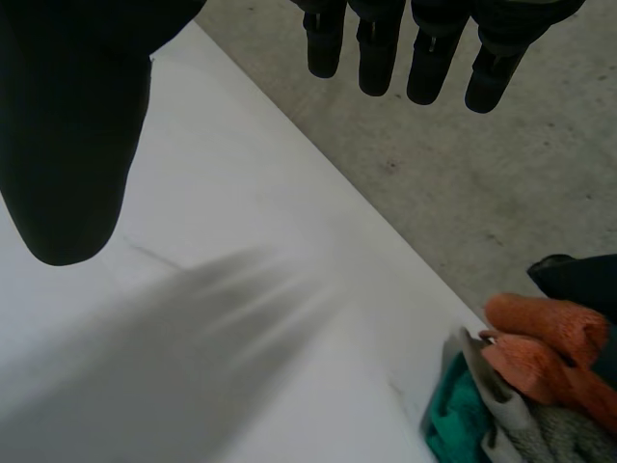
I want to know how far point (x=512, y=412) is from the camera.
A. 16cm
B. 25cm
B

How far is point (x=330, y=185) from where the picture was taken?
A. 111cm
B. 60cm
B

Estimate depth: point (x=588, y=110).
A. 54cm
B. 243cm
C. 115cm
A

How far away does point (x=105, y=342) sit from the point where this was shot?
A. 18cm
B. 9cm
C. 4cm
A

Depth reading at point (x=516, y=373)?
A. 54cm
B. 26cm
B

